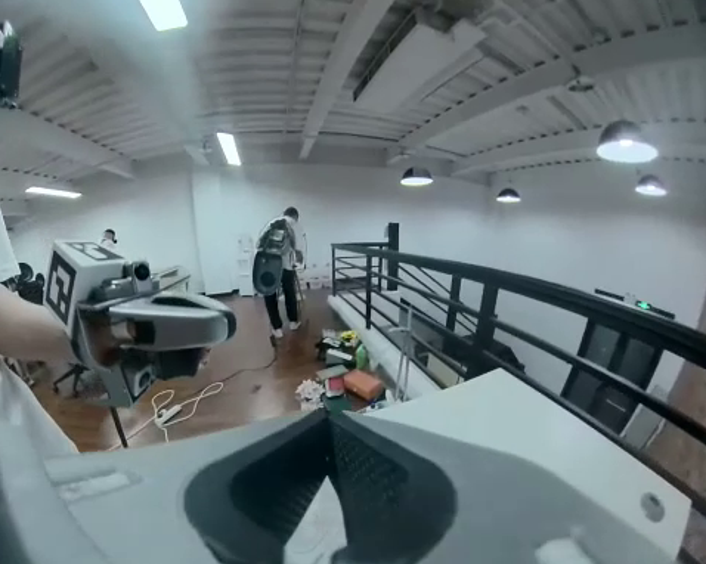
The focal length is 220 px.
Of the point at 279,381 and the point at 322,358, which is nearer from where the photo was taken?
the point at 279,381

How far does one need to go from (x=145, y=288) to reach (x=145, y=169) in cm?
531.1

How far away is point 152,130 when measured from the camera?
7.471 ft

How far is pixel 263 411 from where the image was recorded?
132.7 centimetres

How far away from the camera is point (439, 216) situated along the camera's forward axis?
5333 millimetres

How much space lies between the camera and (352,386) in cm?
151.6

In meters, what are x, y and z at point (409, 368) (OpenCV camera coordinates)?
(0.443, 0.654, 1.608)

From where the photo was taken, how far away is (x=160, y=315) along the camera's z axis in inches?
5.32

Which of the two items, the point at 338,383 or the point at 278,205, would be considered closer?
the point at 338,383

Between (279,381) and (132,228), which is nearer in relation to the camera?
(279,381)

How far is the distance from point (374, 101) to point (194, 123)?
8.133 ft

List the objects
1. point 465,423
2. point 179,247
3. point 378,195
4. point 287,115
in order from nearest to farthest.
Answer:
point 465,423
point 287,115
point 179,247
point 378,195

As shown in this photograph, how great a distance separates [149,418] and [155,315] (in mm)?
1797

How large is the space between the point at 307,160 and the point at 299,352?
12.502ft

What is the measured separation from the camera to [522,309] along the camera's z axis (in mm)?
4919

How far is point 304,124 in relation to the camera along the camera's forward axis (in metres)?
3.251

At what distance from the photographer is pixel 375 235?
16.078 ft

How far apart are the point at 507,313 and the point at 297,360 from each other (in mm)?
5678

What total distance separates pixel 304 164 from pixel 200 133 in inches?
80.46

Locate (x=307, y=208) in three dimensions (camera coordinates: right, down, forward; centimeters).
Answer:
(-89.4, -149.5, 436.2)

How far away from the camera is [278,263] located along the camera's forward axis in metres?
2.215

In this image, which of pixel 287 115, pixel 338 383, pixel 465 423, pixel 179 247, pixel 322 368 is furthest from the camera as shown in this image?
pixel 179 247

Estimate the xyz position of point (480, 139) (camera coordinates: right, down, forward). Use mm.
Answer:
(2502, -2780, 3699)
